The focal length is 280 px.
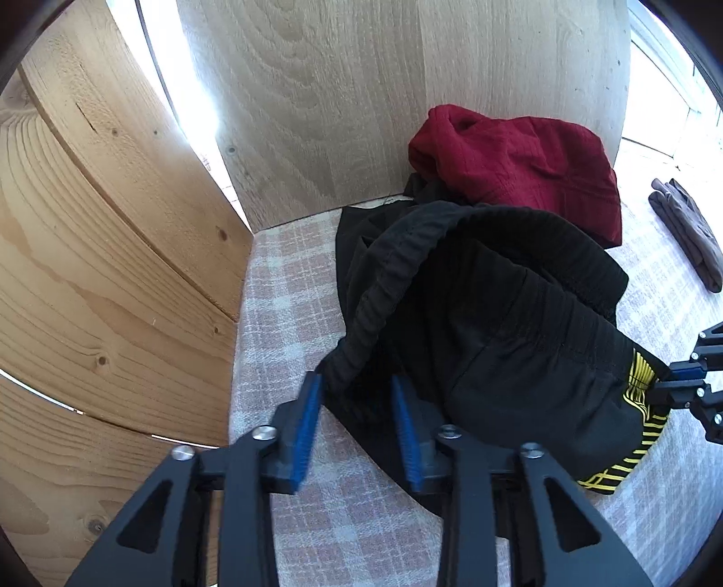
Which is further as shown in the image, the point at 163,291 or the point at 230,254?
the point at 230,254

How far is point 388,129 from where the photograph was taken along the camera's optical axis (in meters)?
0.18

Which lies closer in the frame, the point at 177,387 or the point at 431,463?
the point at 431,463

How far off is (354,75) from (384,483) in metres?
0.26

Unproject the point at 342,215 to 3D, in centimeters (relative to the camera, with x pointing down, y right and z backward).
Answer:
(-7.4, -1.2, -21.9)

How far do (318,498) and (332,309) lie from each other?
0.392 ft

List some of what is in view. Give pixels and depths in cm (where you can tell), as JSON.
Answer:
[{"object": "black shorts", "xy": [505, 325]}, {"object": "waistband", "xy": [384, 289], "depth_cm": 9.9}]

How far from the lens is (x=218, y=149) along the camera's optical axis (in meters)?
0.16

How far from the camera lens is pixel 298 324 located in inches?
7.05

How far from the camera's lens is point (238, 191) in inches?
7.50

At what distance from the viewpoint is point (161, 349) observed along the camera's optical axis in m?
0.12

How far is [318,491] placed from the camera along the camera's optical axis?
13.1 centimetres

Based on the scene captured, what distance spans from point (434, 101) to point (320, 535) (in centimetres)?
30.5

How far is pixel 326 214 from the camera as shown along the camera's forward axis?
226 millimetres

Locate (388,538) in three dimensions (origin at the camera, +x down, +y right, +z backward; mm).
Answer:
(126, 17, -112)

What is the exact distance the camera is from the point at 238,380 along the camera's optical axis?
16.7cm

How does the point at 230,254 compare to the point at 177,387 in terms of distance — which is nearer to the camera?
the point at 177,387

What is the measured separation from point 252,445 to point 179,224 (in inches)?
5.50
